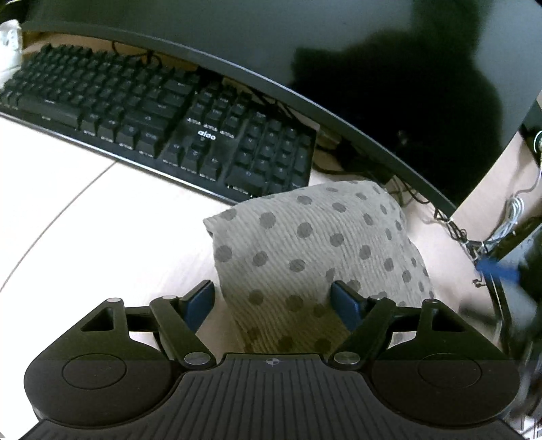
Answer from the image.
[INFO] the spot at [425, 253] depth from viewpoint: 375 millimetres.
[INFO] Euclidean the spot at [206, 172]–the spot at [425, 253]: 367 millimetres.
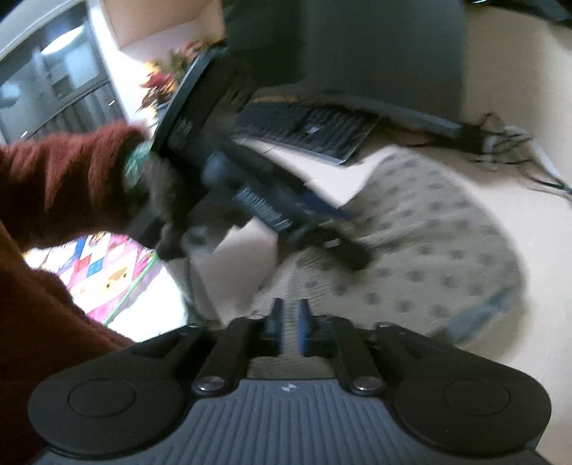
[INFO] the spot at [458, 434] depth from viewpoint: 35 millimetres.
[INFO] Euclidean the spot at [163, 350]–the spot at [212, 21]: 1597 millimetres.
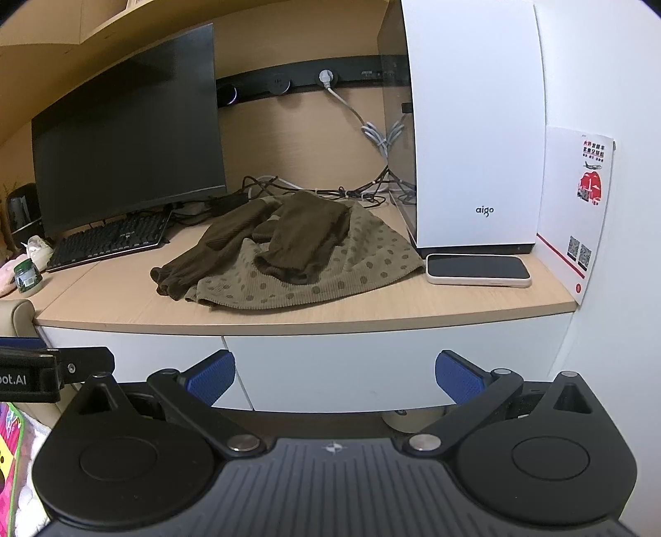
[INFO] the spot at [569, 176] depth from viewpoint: 302 millimetres.
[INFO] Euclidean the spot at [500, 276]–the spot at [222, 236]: 423 millimetres.
